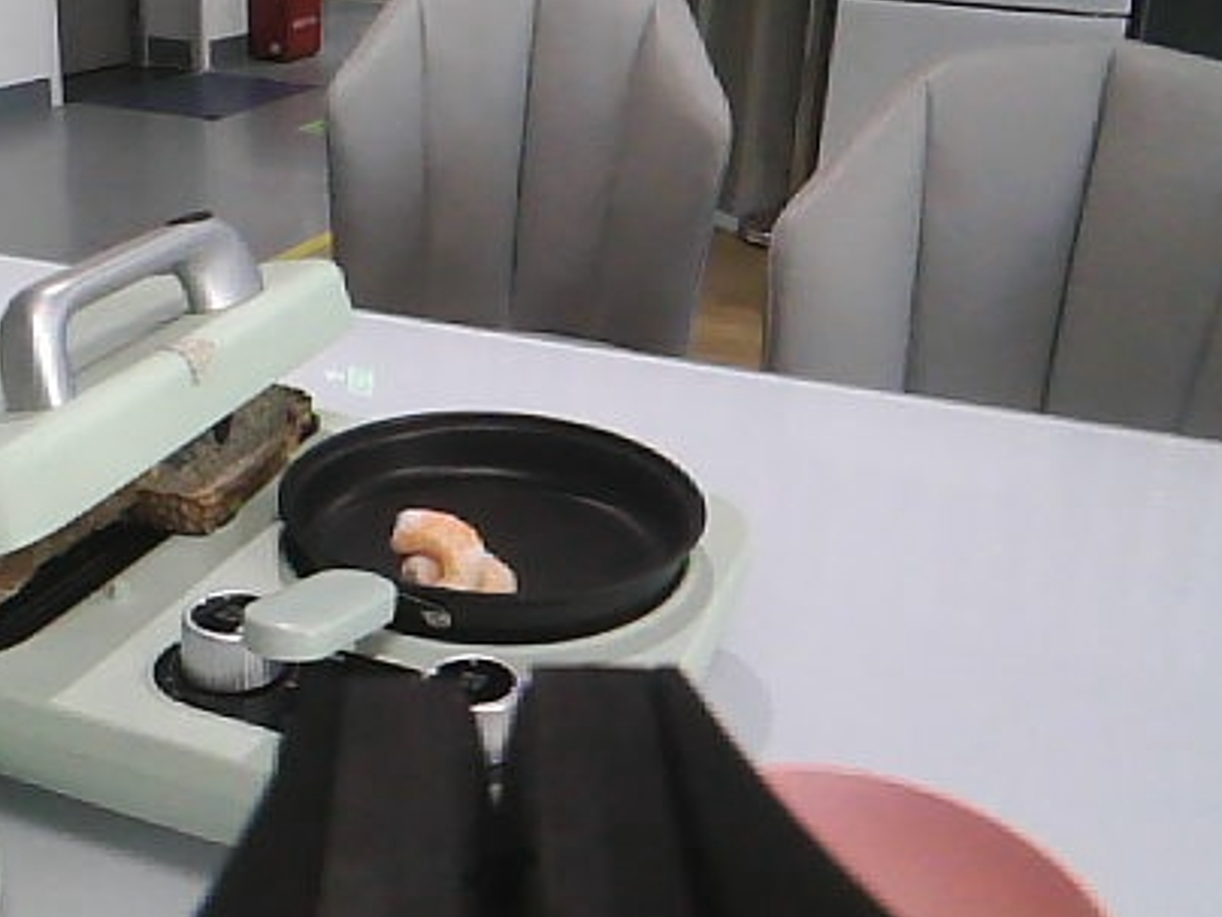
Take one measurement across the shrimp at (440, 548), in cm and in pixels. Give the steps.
Real size ≈ 3.8 cm
Endpoints: (390, 543), (495, 555)
Apparent size = √((495 - 390)² + (555 - 543)²) = 106 px
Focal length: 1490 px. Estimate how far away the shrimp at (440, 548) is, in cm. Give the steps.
Depth = focal length × real size / apparent size = 1490 × 3.8 / 106 = 53.4 cm
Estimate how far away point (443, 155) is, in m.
1.85
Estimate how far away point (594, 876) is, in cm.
8.5
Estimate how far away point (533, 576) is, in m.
0.56
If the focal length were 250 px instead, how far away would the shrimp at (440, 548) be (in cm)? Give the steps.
Depth = focal length × real size / apparent size = 250 × 3.8 / 106 = 9.0 cm
